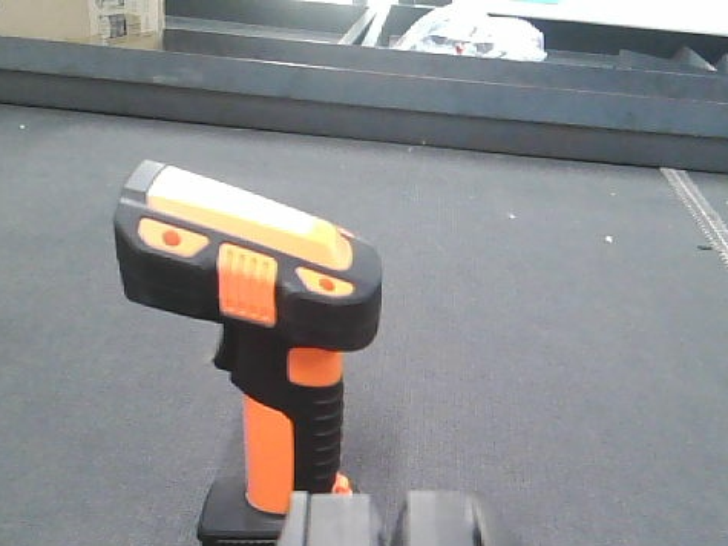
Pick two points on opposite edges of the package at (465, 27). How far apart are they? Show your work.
Actual size ≈ 26.7 cm
Edge pixels: (415, 23), (541, 34)
Size in the image = √((541 - 415)² + (34 - 23)²) = 126 px
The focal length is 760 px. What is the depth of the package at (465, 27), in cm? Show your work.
Distance = focal length × actual size / size in the image = 760 × 26.7 / 126 = 161.0 cm
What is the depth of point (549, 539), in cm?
39.6
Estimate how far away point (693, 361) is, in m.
0.547
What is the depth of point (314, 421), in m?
0.333
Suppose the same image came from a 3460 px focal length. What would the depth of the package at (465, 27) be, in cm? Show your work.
Distance = focal length × actual size / size in the image = 3460 × 26.7 / 126 = 733.2 cm
